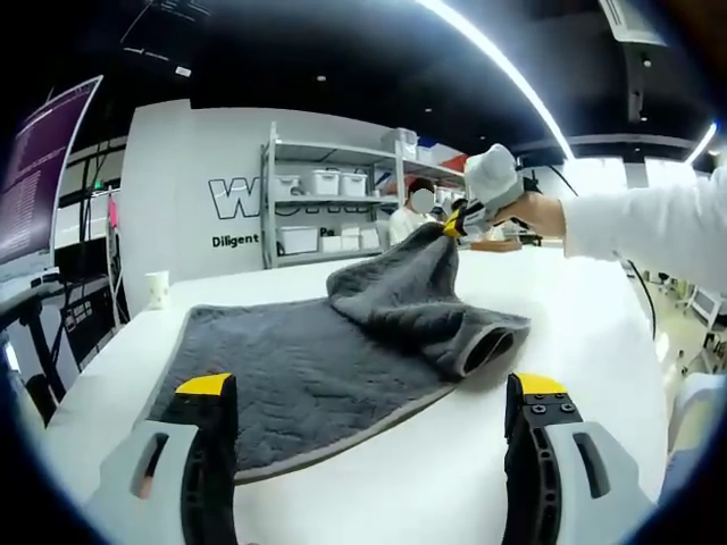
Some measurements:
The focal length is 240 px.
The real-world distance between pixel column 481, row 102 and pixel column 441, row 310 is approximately 381 centimeters.
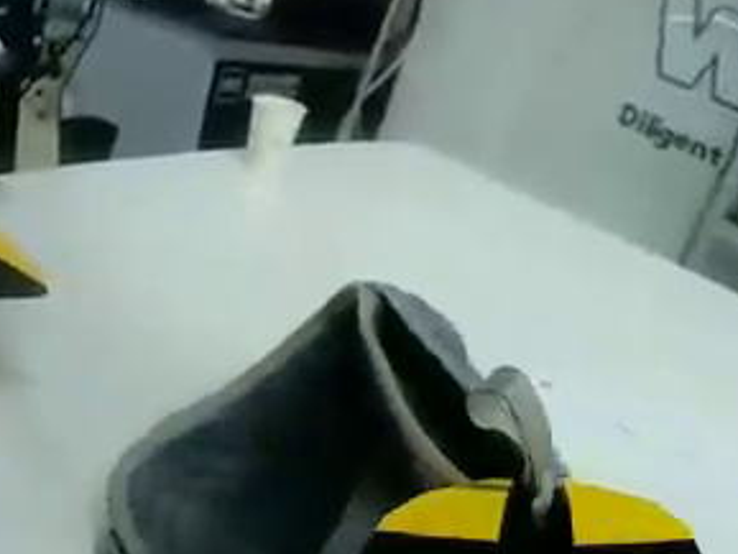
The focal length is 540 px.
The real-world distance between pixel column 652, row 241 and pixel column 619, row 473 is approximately 241 centimeters.
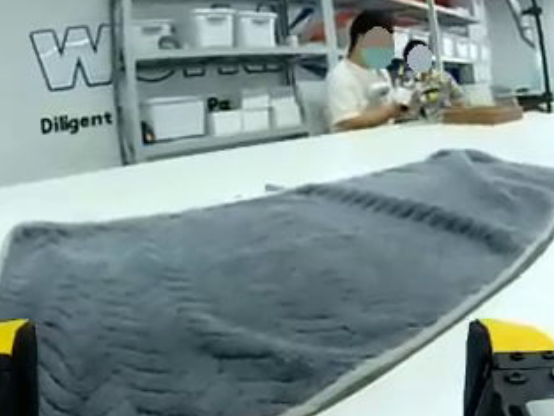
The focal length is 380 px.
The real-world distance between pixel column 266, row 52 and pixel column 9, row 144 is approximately 192 centimeters.
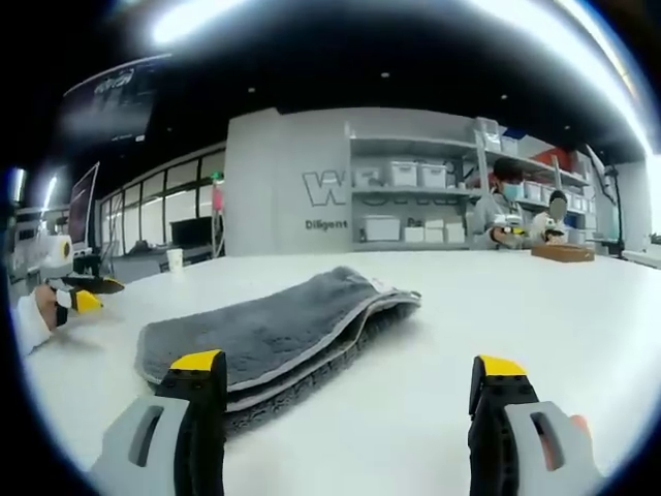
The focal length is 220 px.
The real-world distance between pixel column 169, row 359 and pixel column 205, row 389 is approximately 14 centimeters.
